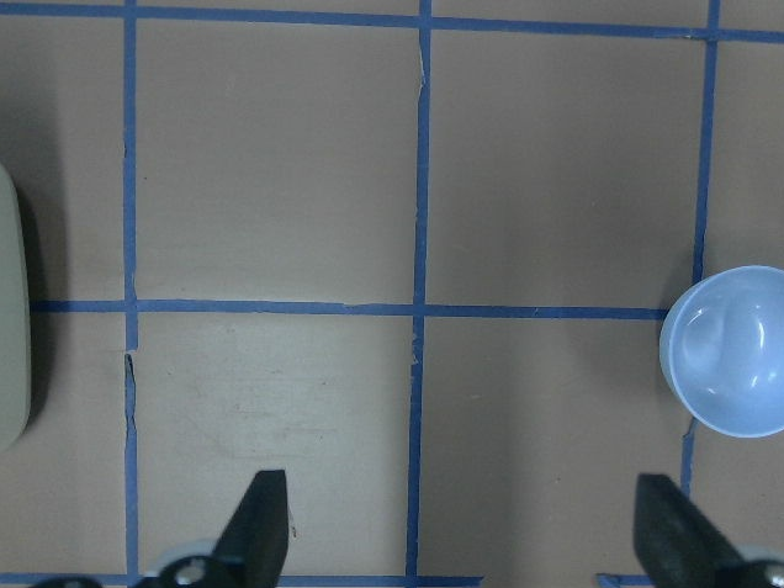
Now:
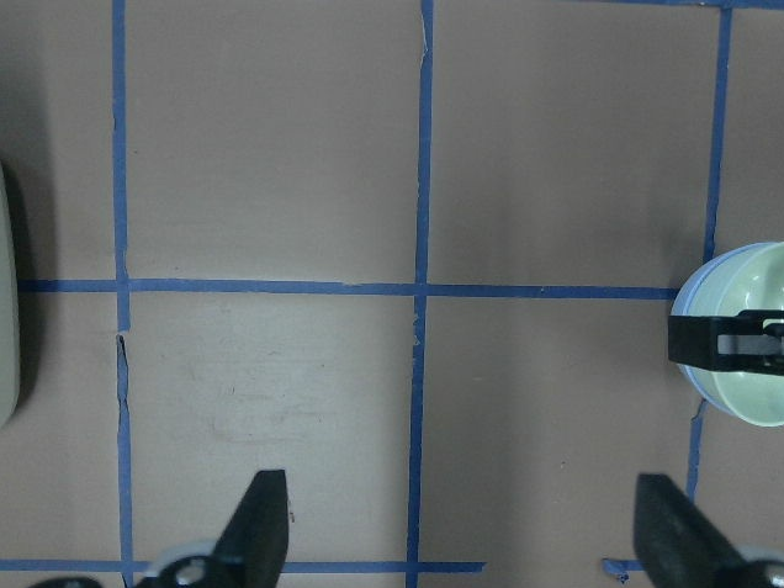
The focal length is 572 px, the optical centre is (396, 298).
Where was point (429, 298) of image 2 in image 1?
[427, 319]
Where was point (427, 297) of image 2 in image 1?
[425, 317]
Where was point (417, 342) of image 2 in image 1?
[415, 360]
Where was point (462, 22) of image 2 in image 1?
[459, 54]
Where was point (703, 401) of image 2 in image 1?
[693, 419]
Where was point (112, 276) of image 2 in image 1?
[121, 297]
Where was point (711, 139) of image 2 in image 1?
[699, 165]
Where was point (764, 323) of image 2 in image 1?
moved
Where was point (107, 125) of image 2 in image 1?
[118, 152]
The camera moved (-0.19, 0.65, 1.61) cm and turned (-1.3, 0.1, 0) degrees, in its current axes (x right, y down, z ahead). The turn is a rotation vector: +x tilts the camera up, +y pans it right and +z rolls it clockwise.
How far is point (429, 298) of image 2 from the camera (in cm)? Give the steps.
Same point in image 1: (427, 319)
Lens distortion: small
Corrected for the turn = (427, 319) rotated by (1.3, -0.1, 0) degrees = (426, 306)
Parallax in y = 306 - 298 = 8 px, too small to triangulate
Depth ≈ 47.3 cm
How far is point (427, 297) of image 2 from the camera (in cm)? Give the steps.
Same point in image 1: (425, 317)
Lens distortion: small
Corrected for the turn = (425, 317) rotated by (1.3, -0.1, 0) degrees = (424, 304)
Parallax in y = 304 - 297 = 7 px, too small to triangulate
Depth ≈ 47.3 cm
